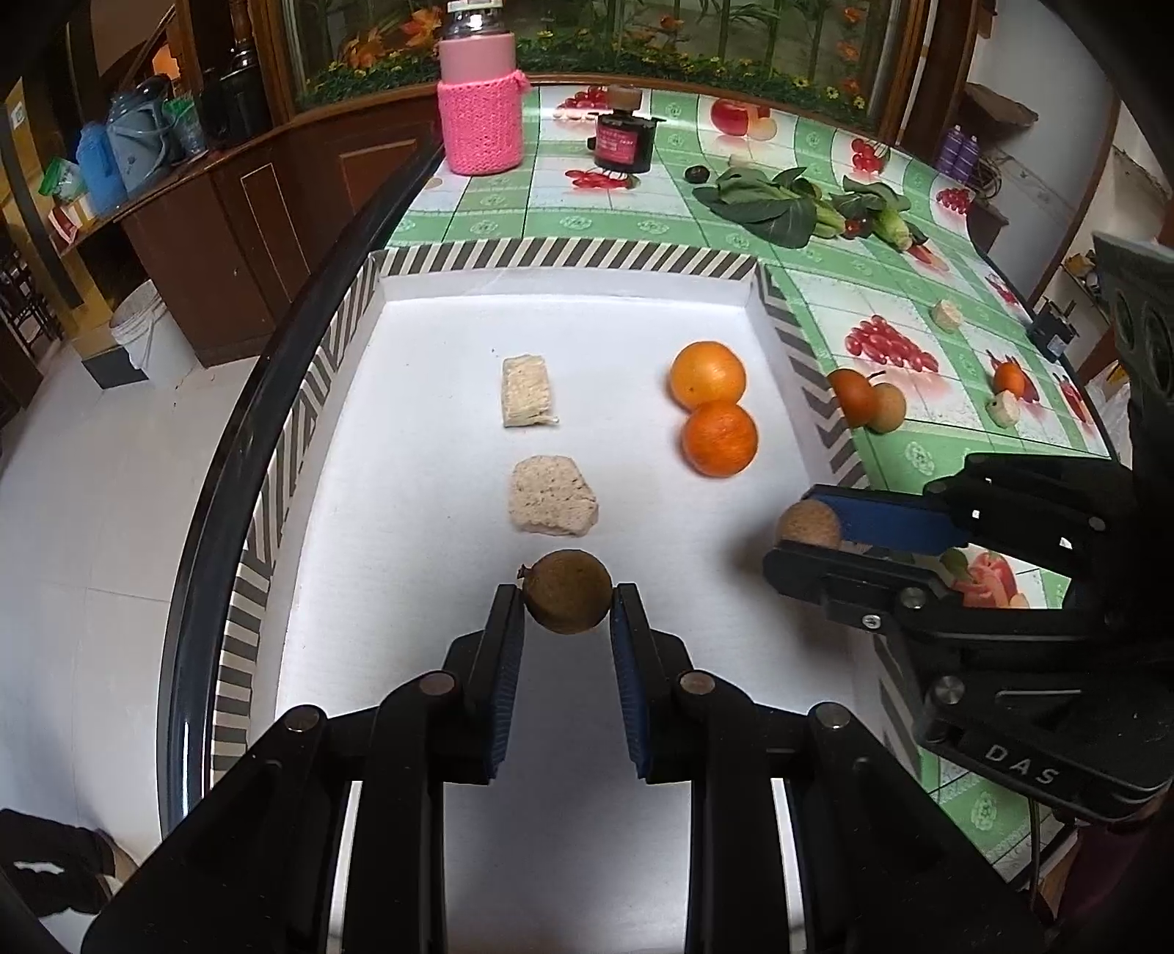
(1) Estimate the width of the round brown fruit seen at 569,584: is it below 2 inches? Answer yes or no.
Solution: Yes
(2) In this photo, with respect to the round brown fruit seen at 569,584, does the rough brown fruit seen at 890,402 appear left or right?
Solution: Right
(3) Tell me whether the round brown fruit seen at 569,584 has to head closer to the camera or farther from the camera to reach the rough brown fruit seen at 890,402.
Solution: Farther
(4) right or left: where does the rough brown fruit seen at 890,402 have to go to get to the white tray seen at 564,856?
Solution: Left
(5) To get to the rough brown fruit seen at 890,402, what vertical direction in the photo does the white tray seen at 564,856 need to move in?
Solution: Up
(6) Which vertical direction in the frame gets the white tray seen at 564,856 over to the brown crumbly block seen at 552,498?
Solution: Up
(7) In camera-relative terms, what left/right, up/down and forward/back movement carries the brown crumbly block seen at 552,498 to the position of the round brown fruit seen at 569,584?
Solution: Right by 0.2 inches, down by 0.8 inches, back by 1.9 inches
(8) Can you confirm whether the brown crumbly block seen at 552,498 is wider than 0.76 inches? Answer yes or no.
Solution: Yes
